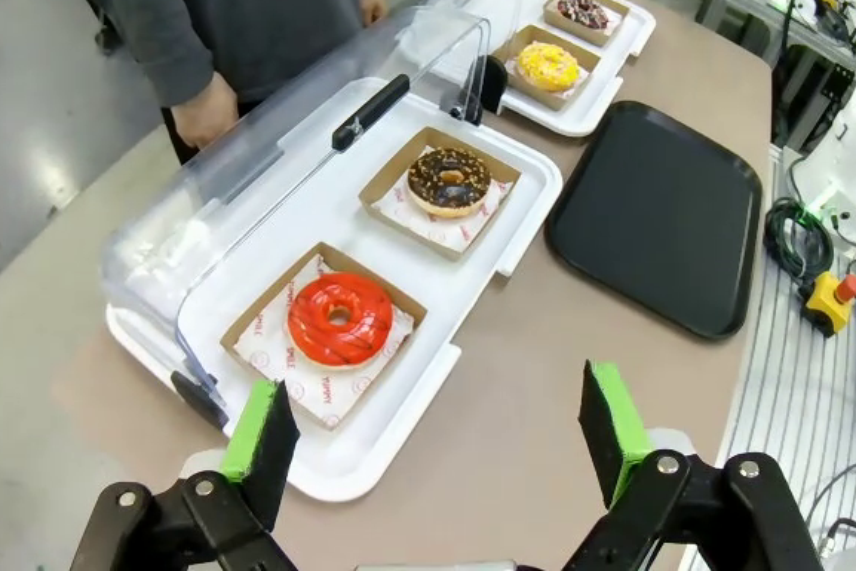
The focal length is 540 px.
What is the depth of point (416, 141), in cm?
62.7
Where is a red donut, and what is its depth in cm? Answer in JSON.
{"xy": [341, 315], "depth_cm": 49.3}
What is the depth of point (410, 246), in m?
0.565
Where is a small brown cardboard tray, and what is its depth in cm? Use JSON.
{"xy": [592, 36], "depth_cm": 83.2}
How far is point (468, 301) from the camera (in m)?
0.522
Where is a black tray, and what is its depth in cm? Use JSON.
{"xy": [654, 215], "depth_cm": 62.5}
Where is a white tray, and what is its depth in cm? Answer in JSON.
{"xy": [338, 463], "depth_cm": 41.9}
